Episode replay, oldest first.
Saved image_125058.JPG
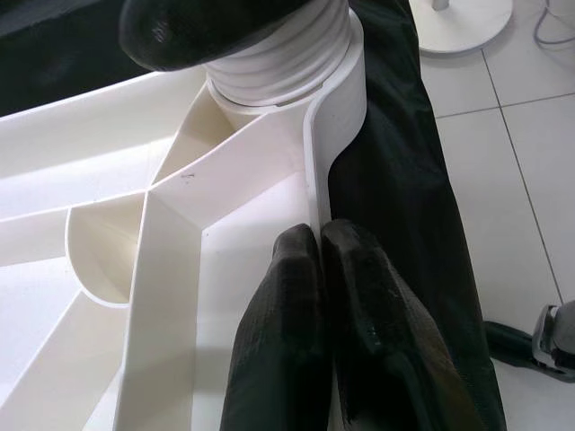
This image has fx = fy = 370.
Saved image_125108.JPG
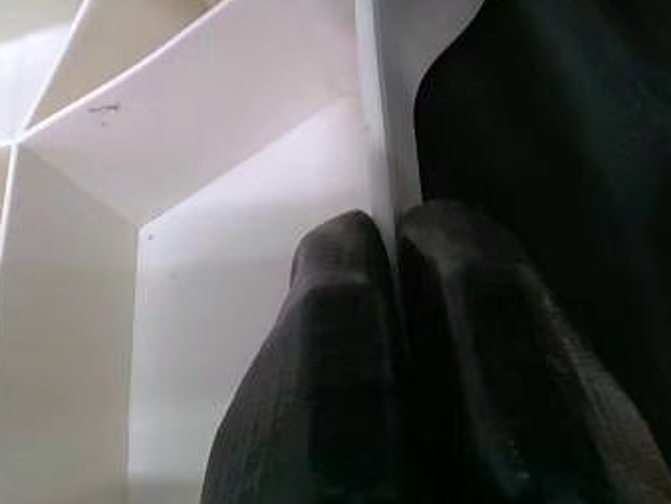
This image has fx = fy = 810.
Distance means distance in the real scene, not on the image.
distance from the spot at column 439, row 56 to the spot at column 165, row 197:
5.3 cm
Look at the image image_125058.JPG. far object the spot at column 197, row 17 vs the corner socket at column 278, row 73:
the corner socket at column 278, row 73
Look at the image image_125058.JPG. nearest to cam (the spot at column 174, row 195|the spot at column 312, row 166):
the spot at column 312, row 166
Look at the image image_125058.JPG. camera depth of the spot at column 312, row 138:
11.4 cm
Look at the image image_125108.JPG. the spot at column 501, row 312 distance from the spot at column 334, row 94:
7.9 cm
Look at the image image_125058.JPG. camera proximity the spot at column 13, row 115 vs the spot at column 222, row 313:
the spot at column 222, row 313
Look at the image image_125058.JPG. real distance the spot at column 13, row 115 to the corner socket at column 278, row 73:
13.8 cm
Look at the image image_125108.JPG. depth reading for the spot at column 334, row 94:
13.8 cm
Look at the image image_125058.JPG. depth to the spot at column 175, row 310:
12.7 cm
